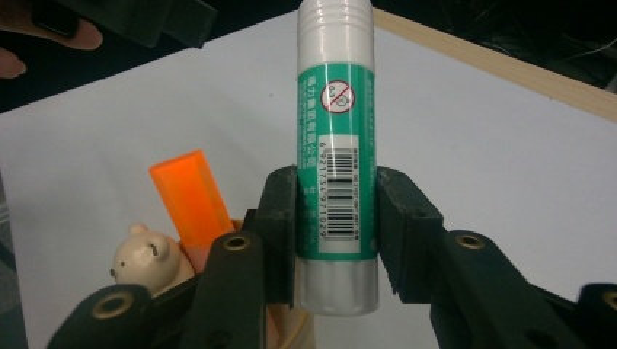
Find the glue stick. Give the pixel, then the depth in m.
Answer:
(336, 156), 0.080 m

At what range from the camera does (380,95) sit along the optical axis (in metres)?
0.36

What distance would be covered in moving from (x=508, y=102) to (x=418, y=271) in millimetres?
342

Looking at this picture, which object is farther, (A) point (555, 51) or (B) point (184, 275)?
(A) point (555, 51)

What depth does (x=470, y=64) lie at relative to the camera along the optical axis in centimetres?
41.2

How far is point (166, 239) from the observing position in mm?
127

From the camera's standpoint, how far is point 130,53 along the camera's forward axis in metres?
0.48

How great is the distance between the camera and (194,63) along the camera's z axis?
1.426ft

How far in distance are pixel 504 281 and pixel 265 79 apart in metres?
0.38

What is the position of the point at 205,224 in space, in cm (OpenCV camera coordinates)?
(-4.5, 2.2, 13.8)

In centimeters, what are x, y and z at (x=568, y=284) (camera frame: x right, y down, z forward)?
(17.1, 7.3, 20.6)

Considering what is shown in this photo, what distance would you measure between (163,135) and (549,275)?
0.35m

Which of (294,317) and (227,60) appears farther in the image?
(227,60)

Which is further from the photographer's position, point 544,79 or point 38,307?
point 544,79

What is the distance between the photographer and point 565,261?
0.22 m

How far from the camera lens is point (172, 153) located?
313 millimetres

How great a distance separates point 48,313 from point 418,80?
1.327 ft

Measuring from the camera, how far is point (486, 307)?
5.1 centimetres
